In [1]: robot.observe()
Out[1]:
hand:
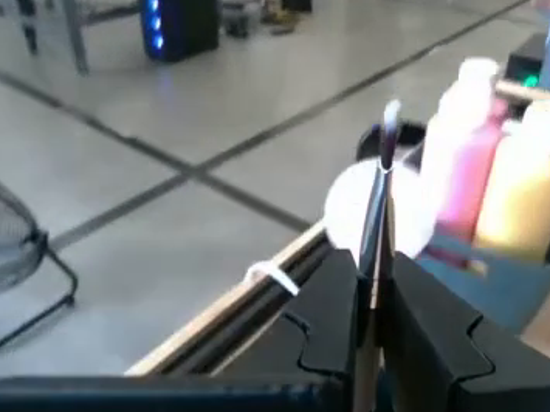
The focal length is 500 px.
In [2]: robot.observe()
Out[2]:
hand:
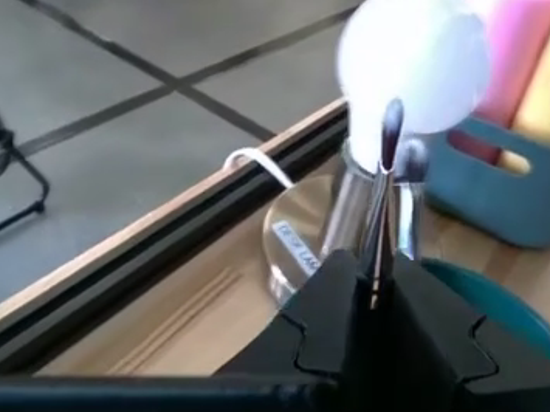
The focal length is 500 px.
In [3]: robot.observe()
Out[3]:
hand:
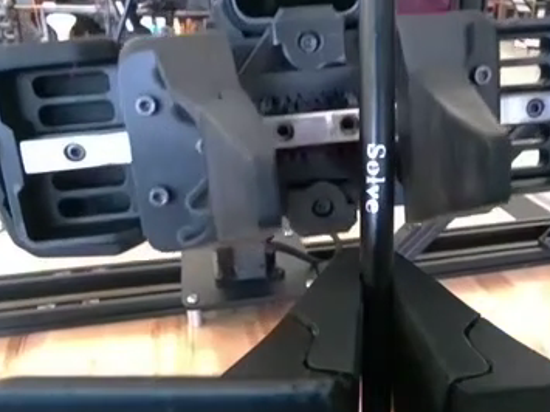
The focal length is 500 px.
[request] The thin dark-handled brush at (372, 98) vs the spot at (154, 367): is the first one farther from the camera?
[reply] no
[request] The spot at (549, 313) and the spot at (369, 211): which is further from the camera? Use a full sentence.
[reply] Ranking the spot at (549, 313) and the spot at (369, 211) by depth, the farther comes out as the spot at (549, 313).
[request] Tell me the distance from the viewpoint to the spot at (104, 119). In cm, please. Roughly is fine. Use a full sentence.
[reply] Looking through the camera, the spot at (104, 119) is about 16 cm away.
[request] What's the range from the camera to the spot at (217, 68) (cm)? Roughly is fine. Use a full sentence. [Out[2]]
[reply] From where the picture was taken, the spot at (217, 68) is about 225 cm away.
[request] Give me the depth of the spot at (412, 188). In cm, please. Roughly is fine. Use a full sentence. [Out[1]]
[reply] From the lens, the spot at (412, 188) is about 25 cm away.
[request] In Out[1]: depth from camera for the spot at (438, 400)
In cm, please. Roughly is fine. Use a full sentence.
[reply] Along the camera's viewing axis, the spot at (438, 400) is 6 cm out.
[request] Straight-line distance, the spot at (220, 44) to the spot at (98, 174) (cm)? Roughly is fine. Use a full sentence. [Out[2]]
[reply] The actual distance between the spot at (220, 44) and the spot at (98, 174) is close to 107 cm.
